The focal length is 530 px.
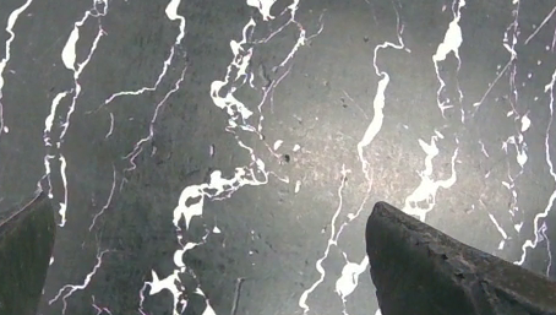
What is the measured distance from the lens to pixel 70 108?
0.324m

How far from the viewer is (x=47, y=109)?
32.3 cm

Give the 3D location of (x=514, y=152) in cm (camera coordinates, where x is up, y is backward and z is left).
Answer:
(0.3, -34.6, -14.5)

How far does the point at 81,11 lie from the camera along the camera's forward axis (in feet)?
1.083

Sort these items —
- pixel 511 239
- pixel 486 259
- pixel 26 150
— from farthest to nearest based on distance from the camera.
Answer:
pixel 511 239 → pixel 26 150 → pixel 486 259

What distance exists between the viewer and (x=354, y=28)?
0.345 m

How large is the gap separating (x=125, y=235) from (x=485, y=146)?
0.230 m

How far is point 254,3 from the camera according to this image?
34.1cm

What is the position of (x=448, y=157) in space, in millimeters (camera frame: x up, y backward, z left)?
(0, -342, -104)

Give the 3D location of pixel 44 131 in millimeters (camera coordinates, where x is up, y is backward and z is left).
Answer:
(16, -321, 148)

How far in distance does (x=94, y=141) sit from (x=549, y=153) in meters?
0.283

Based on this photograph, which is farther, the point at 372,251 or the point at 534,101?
the point at 534,101

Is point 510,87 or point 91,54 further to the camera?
point 510,87

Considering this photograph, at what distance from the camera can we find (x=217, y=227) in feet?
1.068

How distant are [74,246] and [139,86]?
0.355 feet

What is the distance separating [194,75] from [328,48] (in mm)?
87

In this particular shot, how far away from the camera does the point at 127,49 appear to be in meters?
0.331

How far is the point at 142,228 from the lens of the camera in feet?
1.055

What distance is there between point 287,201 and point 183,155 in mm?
71

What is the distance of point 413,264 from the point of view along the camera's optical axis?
0.118 metres

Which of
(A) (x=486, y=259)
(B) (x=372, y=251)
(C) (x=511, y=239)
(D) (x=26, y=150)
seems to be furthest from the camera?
(C) (x=511, y=239)

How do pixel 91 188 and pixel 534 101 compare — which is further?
pixel 534 101

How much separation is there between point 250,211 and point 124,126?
0.095 m
